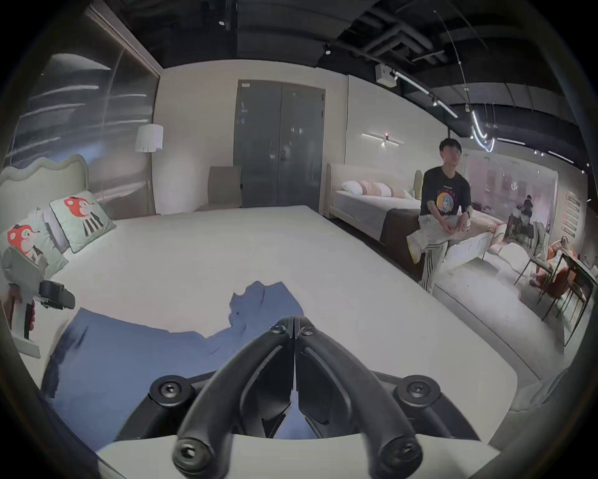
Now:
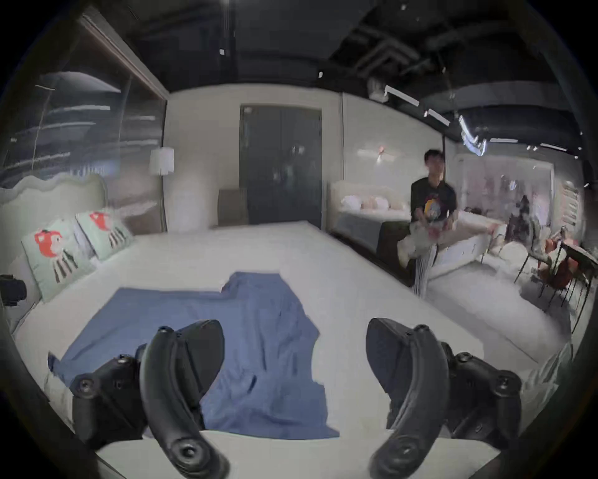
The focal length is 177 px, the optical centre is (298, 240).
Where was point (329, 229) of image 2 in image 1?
[327, 213]
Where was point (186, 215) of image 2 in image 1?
[175, 197]
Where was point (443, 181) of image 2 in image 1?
[458, 173]
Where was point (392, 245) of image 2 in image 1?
[397, 235]
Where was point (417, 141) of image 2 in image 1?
[424, 131]
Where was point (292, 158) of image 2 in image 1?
[290, 139]
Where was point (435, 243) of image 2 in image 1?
[447, 239]
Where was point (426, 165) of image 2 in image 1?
[441, 154]
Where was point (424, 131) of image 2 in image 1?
[431, 121]
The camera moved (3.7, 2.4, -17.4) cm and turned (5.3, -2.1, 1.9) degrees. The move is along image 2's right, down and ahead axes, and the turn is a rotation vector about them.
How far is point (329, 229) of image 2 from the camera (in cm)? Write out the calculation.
In image 1: (327, 213)
Lens distortion: small
Without the rotation = (327, 213) rotated by (-5.3, 2.1, -1.9) degrees = (333, 228)
Parallax in x = 333 - 329 = 4 px, too small to triangulate
Depth by eye ≈ 322.0 cm
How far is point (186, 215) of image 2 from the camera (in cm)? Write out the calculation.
In image 1: (175, 197)
Lens distortion: too large to triangulate
Depth by eye ≈ 257.8 cm
